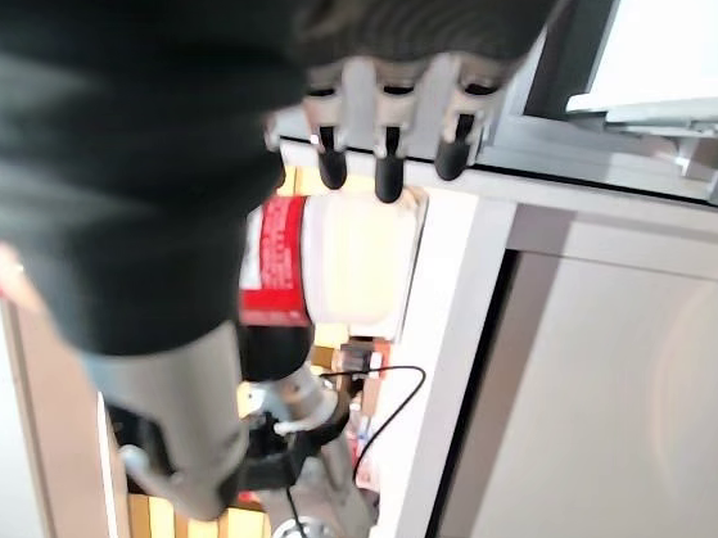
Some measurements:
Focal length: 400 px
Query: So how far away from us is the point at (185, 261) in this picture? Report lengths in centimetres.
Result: 6.0 cm.
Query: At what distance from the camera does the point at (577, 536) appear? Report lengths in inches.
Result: 21.6 in.
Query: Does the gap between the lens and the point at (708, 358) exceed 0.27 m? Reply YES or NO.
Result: YES.
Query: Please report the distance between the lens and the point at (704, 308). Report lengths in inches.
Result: 18.7 in.
